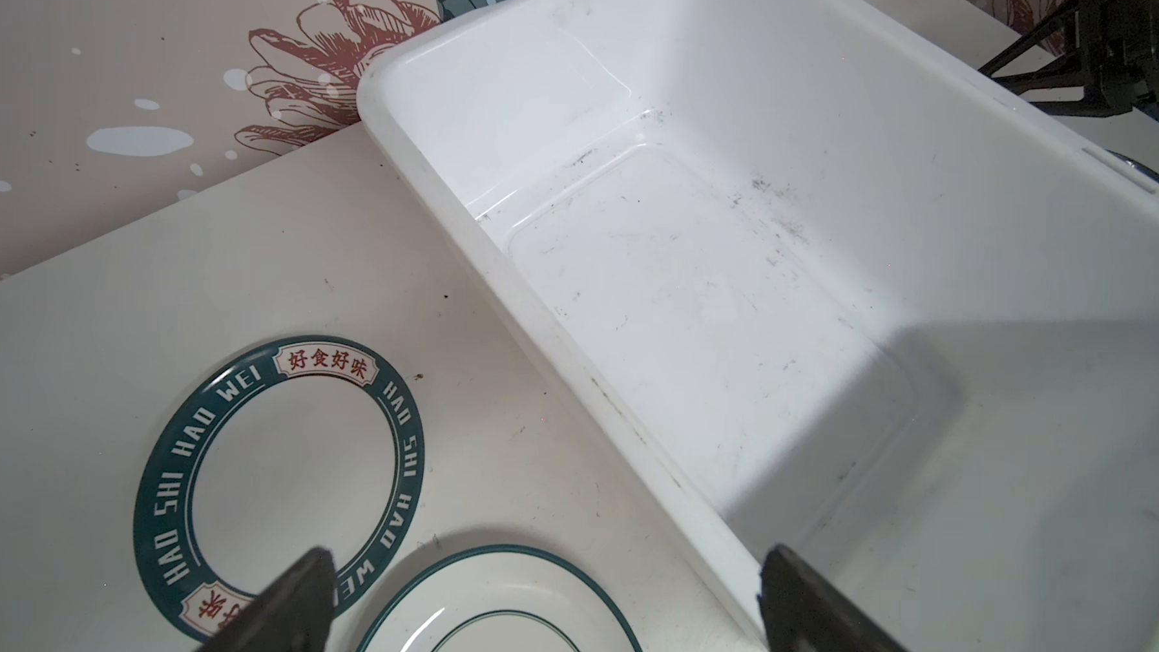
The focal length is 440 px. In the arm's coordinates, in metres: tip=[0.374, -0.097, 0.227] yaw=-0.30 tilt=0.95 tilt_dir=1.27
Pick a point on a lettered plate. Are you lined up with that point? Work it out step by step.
Lettered plate: pixel (500, 634)
Spot straight below the gripper: (541, 565)
Gap right in the image ~ -0.025 m
Gap up in the image ~ -0.035 m
Image right, in the arm's axes = (cos(yaw), sin(yaw)) = (cos(-0.30), sin(-0.30)) = (0.955, -0.296)
Image up, in the arm's axes = (-sin(yaw), cos(yaw)) = (0.296, 0.955)
Move = gap right * image right + gap up * image up = -0.025 * (0.955, -0.296) + (-0.035) * (0.296, 0.955) = (-0.034, -0.026) m
Target = tip + move = (0.374, -0.097) + (-0.034, -0.026) = (0.340, -0.123) m
Distance to move = sqrt((-0.034)**2 + (-0.026)**2) = 0.043 m
Lined up (within 0.02 m)? 0.043 >= 0.02, so no
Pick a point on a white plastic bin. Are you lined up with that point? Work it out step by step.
White plastic bin: pixel (831, 276)
Spot straight below the gripper: (541, 565)
Gap right in the image ~ 0.248 m
Gap up in the image ~ 0.202 m
Image right, in the arm's axes = (cos(yaw), sin(yaw)) = (cos(-0.30), sin(-0.30)) = (0.955, -0.296)
Image up, in the arm's axes = (-sin(yaw), cos(yaw)) = (0.296, 0.955)
Move = gap right * image right + gap up * image up = 0.248 * (0.955, -0.296) + 0.202 * (0.296, 0.955) = (0.297, 0.120) m
Target = tip + move = (0.374, -0.097) + (0.297, 0.120) = (0.671, 0.023) m
Distance to move = sqrt(0.297**2 + 0.120**2) = 0.320 m
Lined up (within 0.02 m)? 0.320 >= 0.02, so no
